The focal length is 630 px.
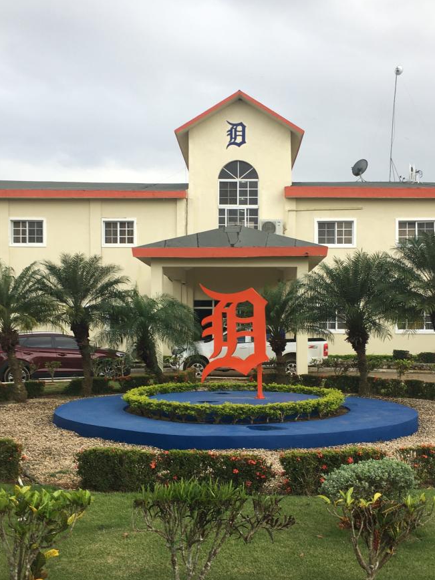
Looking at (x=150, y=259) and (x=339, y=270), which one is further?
(x=150, y=259)

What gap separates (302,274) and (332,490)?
14732mm

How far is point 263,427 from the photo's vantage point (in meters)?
10.9

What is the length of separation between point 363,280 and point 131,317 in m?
6.36

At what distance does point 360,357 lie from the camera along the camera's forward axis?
16644mm

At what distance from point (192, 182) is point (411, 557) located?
75.7 ft

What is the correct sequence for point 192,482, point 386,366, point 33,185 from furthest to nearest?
point 33,185 > point 386,366 > point 192,482

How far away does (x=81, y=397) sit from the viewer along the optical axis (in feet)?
54.8

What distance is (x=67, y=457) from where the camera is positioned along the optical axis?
31.1 feet

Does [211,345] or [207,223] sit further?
[207,223]

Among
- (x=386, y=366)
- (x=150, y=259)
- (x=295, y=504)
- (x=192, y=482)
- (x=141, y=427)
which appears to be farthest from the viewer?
(x=386, y=366)

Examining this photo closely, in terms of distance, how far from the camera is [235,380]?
19.8 meters

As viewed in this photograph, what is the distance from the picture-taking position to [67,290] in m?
17.1

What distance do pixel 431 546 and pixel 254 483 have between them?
2.32 m

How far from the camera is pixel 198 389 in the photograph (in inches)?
612

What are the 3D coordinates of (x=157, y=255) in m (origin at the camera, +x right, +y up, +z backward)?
(-1.94, 1.11, -20.41)

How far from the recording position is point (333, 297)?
16860 mm

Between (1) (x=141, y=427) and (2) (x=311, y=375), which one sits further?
(2) (x=311, y=375)

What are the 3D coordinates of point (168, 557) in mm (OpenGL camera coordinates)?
(-417, -2288, -5267)

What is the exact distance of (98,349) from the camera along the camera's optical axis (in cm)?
2059

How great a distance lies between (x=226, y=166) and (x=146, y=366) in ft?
39.3

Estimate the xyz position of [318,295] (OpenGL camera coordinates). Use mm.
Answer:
(2759, -158, -17059)

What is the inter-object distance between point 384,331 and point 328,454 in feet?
32.8
